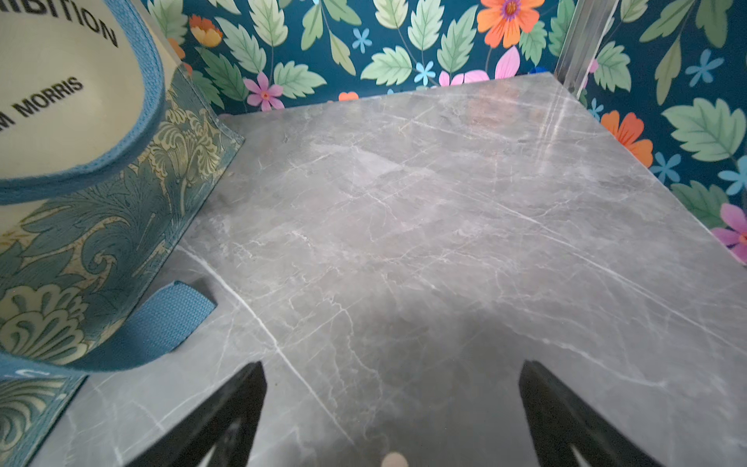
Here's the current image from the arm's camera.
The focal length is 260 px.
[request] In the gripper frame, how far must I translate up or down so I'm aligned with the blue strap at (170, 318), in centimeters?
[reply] down 5.1 centimeters
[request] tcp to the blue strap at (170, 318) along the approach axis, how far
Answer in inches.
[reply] 3.1 inches
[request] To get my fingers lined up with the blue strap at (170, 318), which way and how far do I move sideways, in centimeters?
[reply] left 15.6 centimeters
